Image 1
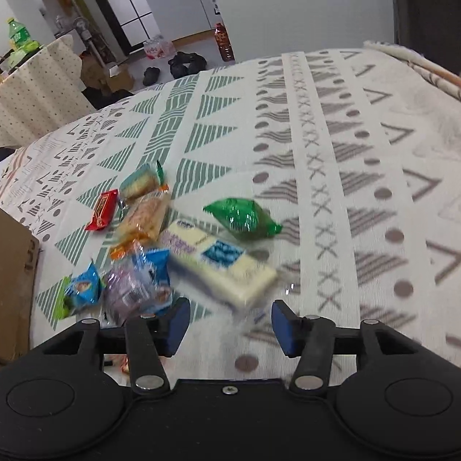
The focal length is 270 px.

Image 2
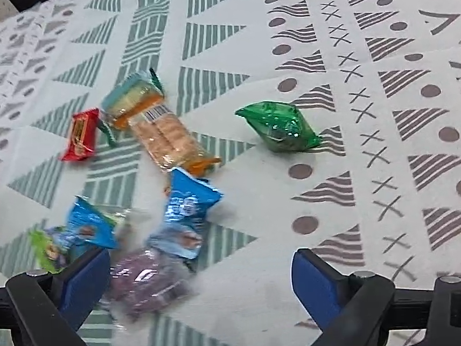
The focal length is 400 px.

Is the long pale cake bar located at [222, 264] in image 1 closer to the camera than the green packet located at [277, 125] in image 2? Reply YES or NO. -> YES.
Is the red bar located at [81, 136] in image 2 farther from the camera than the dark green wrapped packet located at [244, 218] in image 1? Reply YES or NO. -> YES.
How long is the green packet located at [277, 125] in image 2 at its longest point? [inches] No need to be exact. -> 2 inches.
